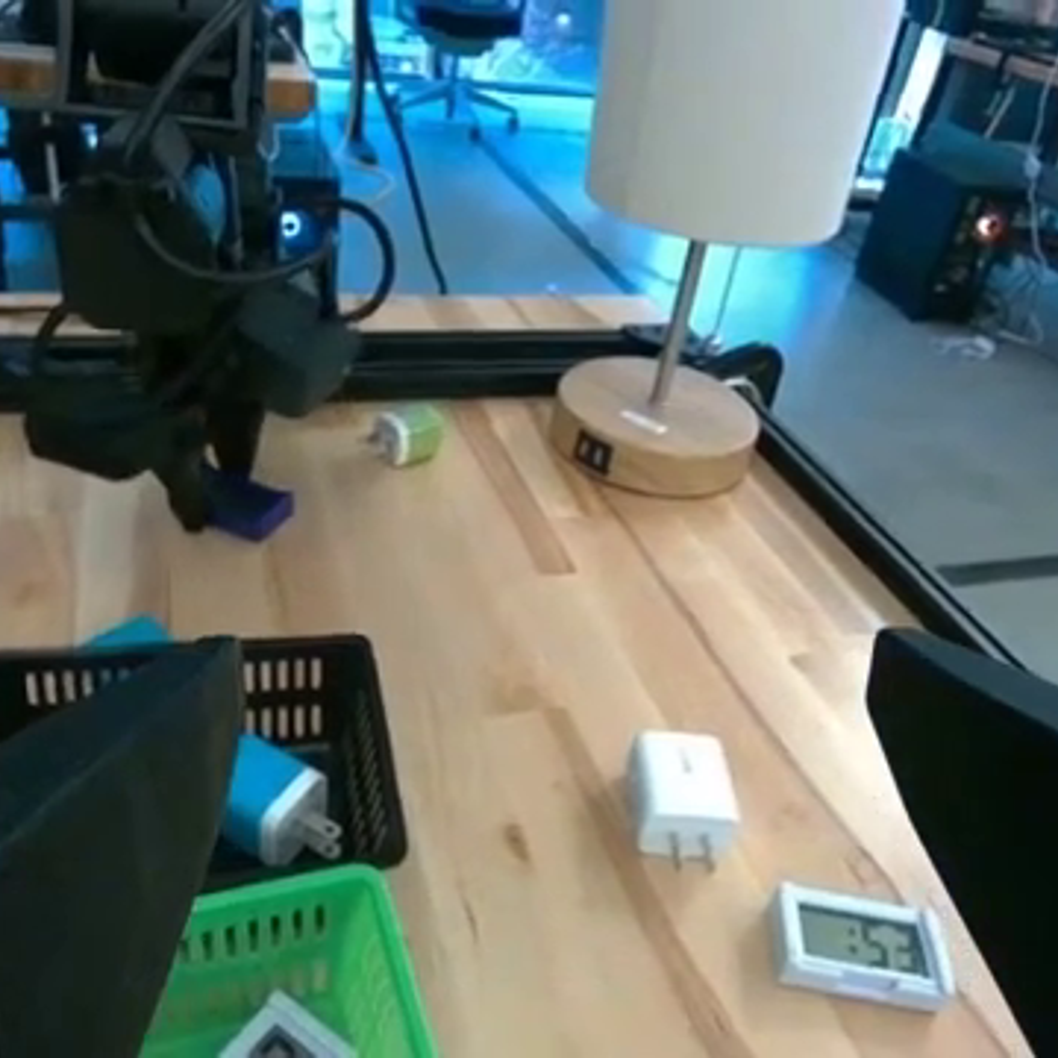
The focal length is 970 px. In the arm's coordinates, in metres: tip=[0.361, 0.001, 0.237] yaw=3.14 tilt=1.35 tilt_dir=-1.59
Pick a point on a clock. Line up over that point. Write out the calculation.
Clock: pixel (254, 509)
Spot straight below the gripper: below the picture
Gap right in the picture ≈ -0.125 m
Gap up in the picture ≈ 0.366 m
Picture right, in the arm's axes = (cos(yaw), sin(yaw)) = (cos(3.14), sin(3.14)) = (-1.000, 0.002)
Picture up, in the arm's axes = (-sin(yaw), cos(yaw)) = (-0.002, -1.000)
Move = gap right * picture right + gap up * picture up = -0.125 * (-1.000, 0.002) + 0.366 * (-0.002, -1.000) = (0.124, -0.366) m
Goal = tip + move = (0.361, 0.001) + (0.124, -0.366) = (0.485, -0.365) m
Distance to move = sqrt(0.124^2 + (-0.366)^2) = 0.386 m
Lined up before the move (within 0.02 m)? 0.386 >= 0.02, so no
